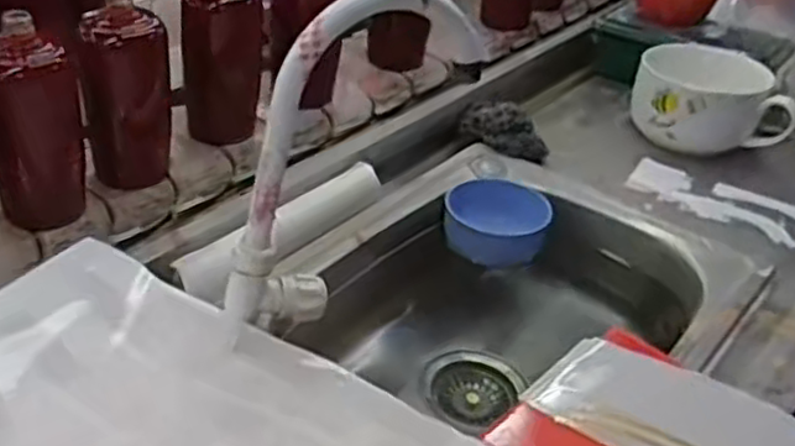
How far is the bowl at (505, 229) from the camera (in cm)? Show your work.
Opposite edges: (443, 222), (552, 222)
Physical size ~ 11.8 cm
Size in pixels = 552 - 443 = 109 px
Focal length ~ 820 px
Depth = focal length * physical size / size in pixels = 820 * 11.8 / 109 = 88.8 cm
